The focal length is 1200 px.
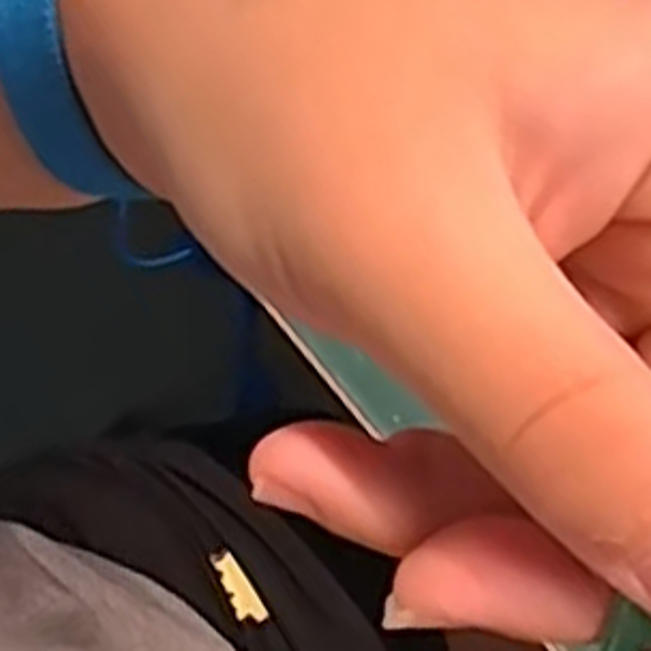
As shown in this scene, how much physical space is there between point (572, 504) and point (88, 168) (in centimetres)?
10.5

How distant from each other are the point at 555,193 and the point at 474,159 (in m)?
0.011

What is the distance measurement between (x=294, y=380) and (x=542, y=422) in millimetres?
449

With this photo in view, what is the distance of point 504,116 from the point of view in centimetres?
12.6

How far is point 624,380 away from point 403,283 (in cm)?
2.4

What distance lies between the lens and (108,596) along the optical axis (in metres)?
0.422

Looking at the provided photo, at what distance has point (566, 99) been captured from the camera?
125mm

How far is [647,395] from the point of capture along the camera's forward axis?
0.119 meters

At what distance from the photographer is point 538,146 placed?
12.8 cm

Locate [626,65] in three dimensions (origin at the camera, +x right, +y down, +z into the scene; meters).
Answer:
(0.032, -0.027, 0.124)

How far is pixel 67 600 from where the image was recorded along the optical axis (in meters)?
0.392

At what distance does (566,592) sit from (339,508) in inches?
1.14

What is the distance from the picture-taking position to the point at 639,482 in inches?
4.69

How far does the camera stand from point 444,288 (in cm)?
12.2

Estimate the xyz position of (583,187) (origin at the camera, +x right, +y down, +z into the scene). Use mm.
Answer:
(28, -15, 128)

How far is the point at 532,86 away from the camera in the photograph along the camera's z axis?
0.412 ft

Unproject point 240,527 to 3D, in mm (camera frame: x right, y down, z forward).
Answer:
(-34, 80, 499)
